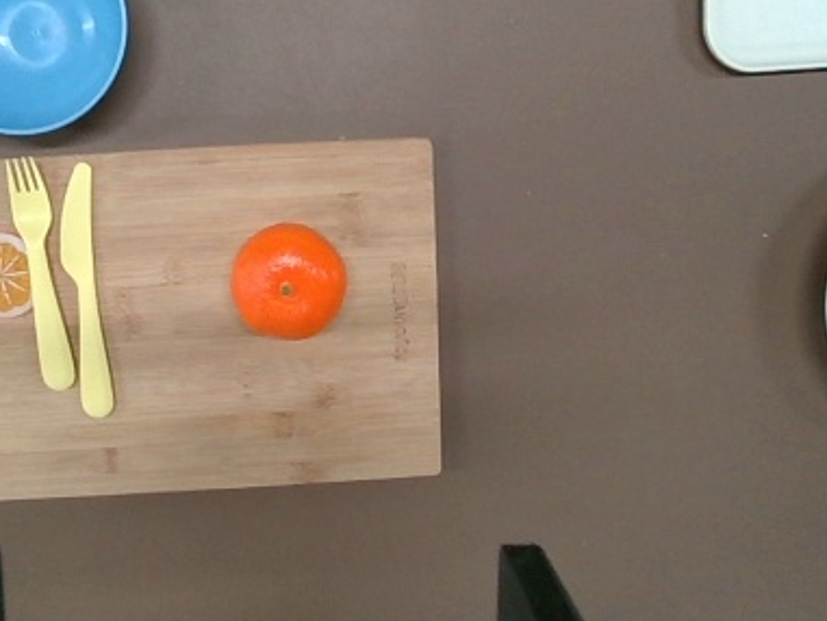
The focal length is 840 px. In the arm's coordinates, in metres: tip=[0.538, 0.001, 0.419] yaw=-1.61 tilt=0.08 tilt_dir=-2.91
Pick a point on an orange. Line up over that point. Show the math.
Orange: at (287, 270)
Spot straight below the gripper: (277, 253)
Gap right in the image ~ 0.005 m
Gap up in the image ~ -0.010 m
Image right, in the arm's axes = (cos(yaw), sin(yaw)) = (cos(-1.61), sin(-1.61)) = (-0.039, -0.999)
Image up, in the arm's axes = (-sin(yaw), cos(yaw)) = (0.999, -0.039)
Move = gap right * image right + gap up * image up = 0.005 * (-0.039, -0.999) + (-0.010) * (0.999, -0.039) = (-0.010, -0.005) m
New position = tip + move = (0.538, 0.001) + (-0.010, -0.005) = (0.528, -0.004) m
Distance to move = sqrt((-0.010)**2 + (-0.005)**2) = 0.011 m
Lined up before the move (within 0.02 m)? 0.011 < 0.02, so yes
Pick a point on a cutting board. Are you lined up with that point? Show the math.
Cutting board: at (224, 409)
Spot straight below the gripper: (277, 253)
Gap right in the image ~ -0.040 m
Gap up in the image ~ -0.117 m
Image right, in the arm's axes = (cos(yaw), sin(yaw)) = (cos(-1.61), sin(-1.61)) = (-0.039, -0.999)
Image up, in the arm's axes = (-sin(yaw), cos(yaw)) = (0.999, -0.039)
Move = gap right * image right + gap up * image up = -0.040 * (-0.039, -0.999) + (-0.117) * (0.999, -0.039) = (-0.115, 0.045) m
New position = tip + move = (0.538, 0.001) + (-0.115, 0.045) = (0.423, 0.046) m
Distance to move = sqrt((-0.115)**2 + 0.045**2) = 0.123 m
Lined up (within 0.02 m)? 0.123 >= 0.02, so no
